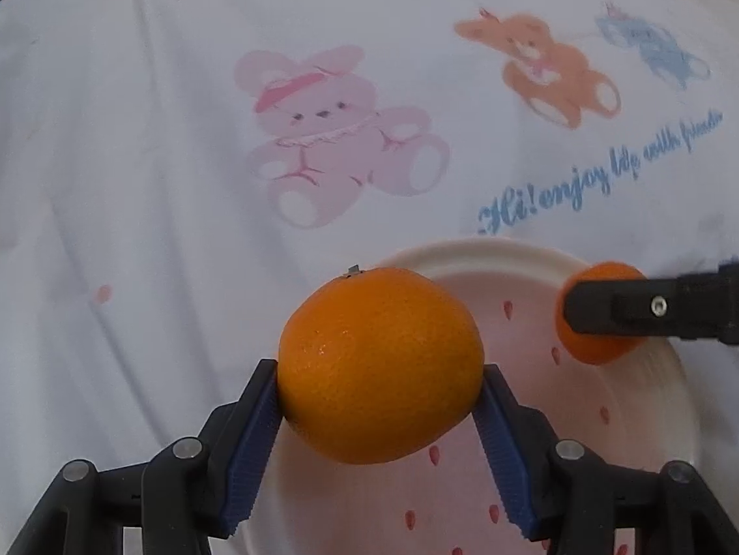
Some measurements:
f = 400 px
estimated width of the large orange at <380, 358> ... 2.2 inches
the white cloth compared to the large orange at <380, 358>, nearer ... The large orange
